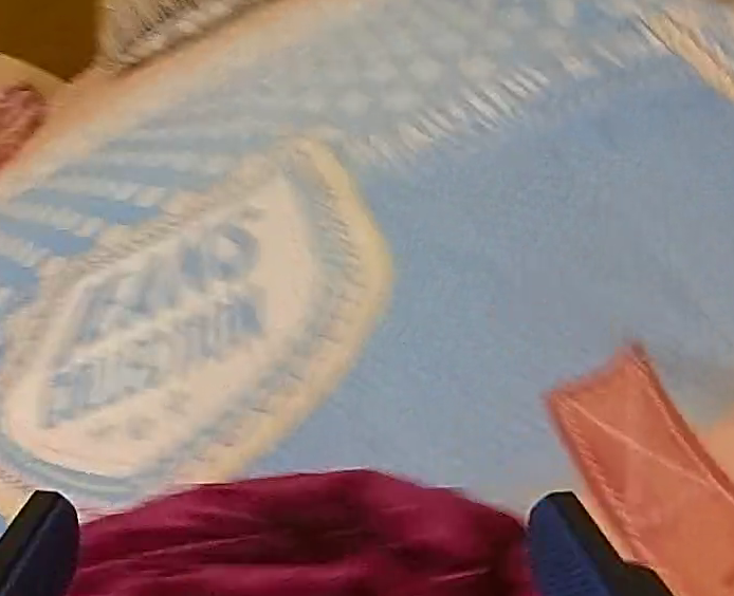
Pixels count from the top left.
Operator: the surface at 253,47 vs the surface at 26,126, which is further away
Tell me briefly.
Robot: Looks like the surface at 26,126.
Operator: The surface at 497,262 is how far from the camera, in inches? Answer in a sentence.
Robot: The camera is 13.2 in from the surface at 497,262.
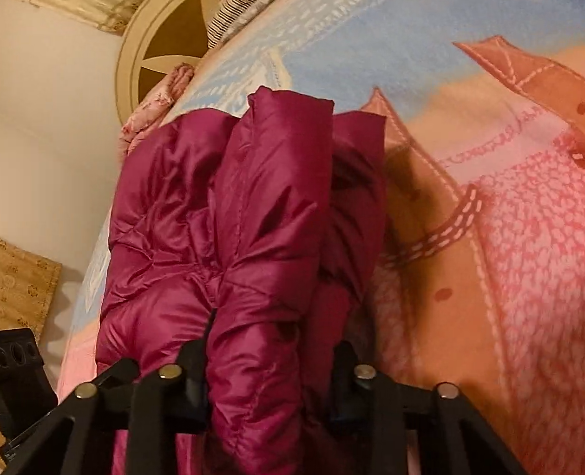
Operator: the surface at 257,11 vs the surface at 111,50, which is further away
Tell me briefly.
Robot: Looks like the surface at 111,50.
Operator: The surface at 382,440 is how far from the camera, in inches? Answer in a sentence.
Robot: The camera is 2.0 in from the surface at 382,440.
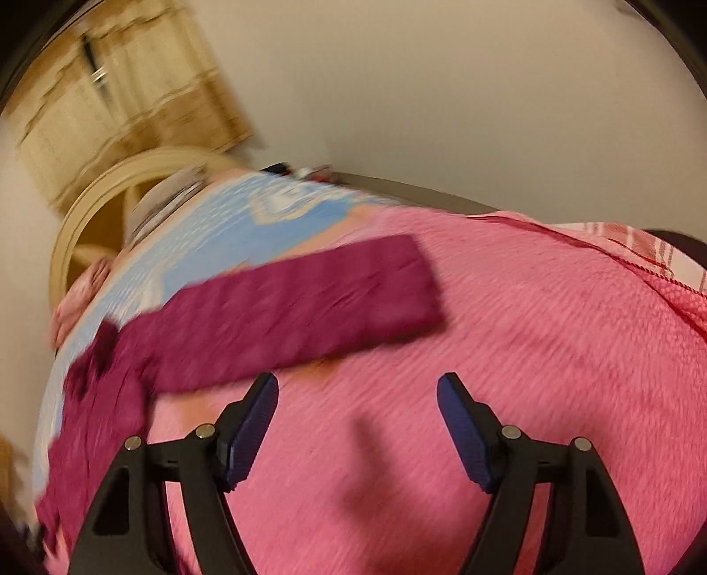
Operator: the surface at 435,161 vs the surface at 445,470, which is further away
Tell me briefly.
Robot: Looks like the surface at 435,161.
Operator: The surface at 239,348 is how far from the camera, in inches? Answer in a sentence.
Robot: The camera is 10.0 in from the surface at 239,348.
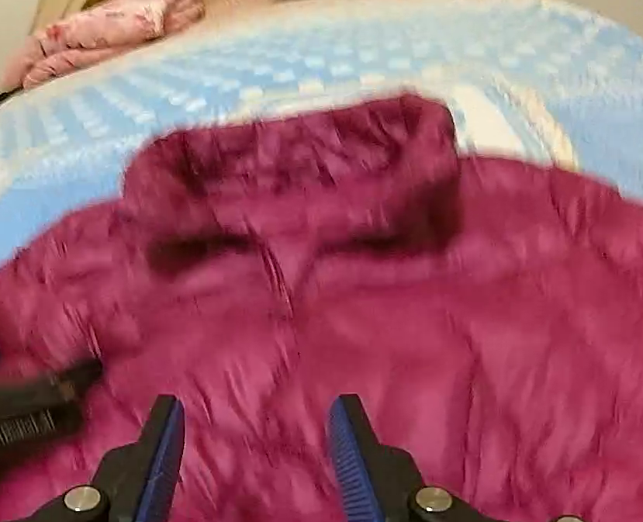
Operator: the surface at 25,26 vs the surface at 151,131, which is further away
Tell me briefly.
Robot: Looks like the surface at 25,26.
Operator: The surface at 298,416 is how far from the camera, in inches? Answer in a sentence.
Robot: The camera is 7.2 in from the surface at 298,416.
